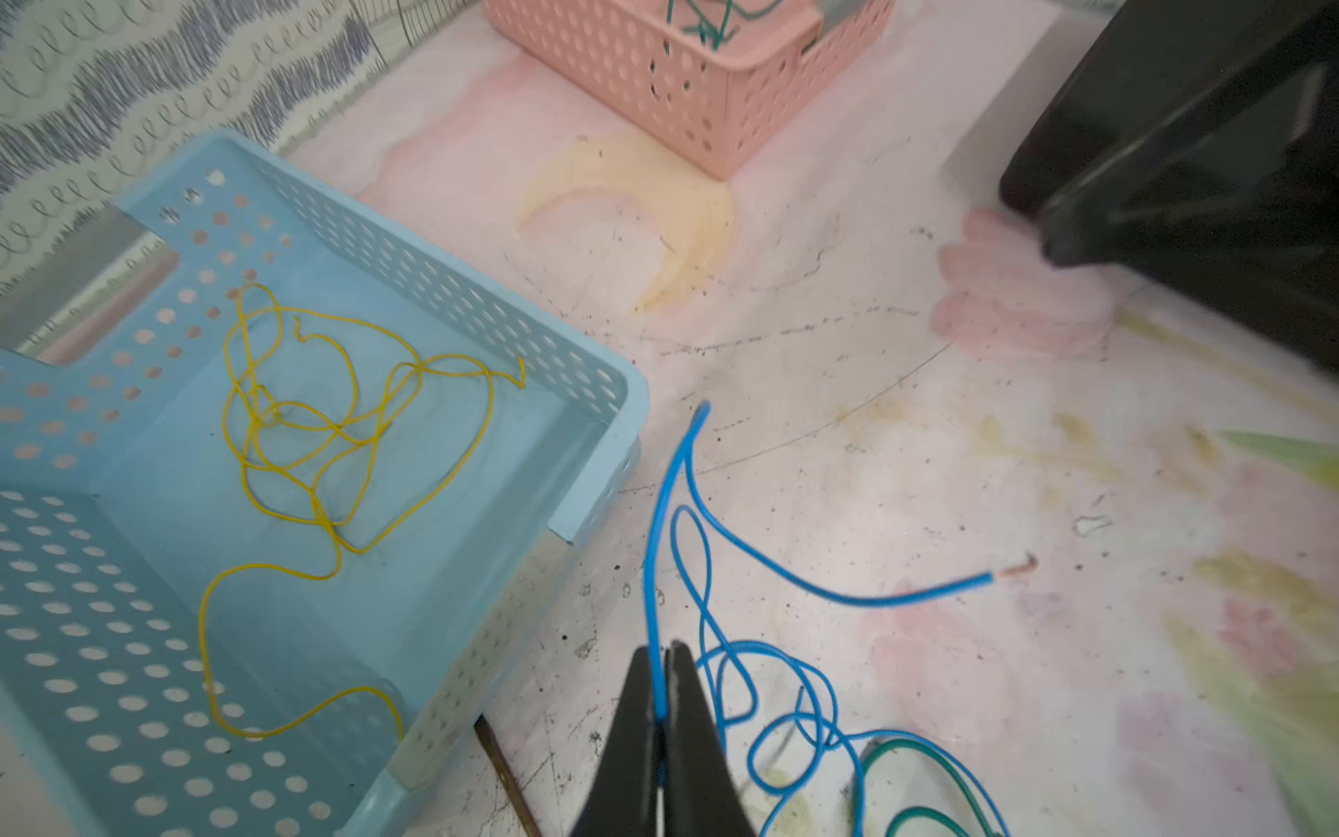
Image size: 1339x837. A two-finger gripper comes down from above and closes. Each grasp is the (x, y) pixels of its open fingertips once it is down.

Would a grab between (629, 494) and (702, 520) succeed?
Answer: No

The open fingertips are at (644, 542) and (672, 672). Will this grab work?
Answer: Yes

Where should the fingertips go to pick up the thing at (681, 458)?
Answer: [[630, 539], [690, 674]]

